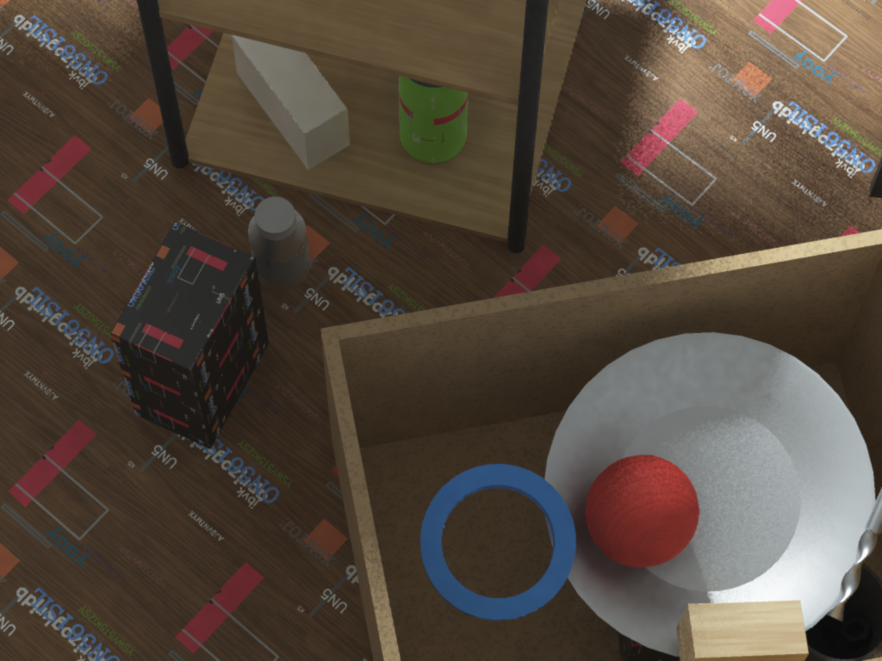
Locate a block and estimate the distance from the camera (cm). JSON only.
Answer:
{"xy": [294, 98], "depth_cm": 182.9}

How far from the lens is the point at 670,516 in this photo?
1.567m

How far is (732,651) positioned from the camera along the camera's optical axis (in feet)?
5.056

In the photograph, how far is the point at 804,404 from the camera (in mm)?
1638

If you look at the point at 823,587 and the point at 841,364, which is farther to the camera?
the point at 841,364

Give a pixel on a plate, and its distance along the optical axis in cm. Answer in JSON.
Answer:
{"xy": [742, 472], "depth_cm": 164.2}

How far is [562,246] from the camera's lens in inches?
73.19

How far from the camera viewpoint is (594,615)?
1741 millimetres

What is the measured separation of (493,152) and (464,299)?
126 millimetres

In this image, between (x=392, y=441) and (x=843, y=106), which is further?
(x=843, y=106)

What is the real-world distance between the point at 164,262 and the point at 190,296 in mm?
33

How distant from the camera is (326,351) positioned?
1.586 metres

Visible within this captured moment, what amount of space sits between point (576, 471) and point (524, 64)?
28.1 centimetres

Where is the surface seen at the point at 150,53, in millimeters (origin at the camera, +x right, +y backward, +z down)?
(-210, -1717, -200)

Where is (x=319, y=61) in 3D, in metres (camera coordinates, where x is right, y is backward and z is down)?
(-0.097, -1.913, -0.216)

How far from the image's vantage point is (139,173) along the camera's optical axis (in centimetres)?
188.1

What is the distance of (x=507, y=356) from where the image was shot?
5.501ft

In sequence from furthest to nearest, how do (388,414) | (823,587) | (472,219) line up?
(472,219)
(388,414)
(823,587)

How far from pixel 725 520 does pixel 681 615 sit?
0.074m
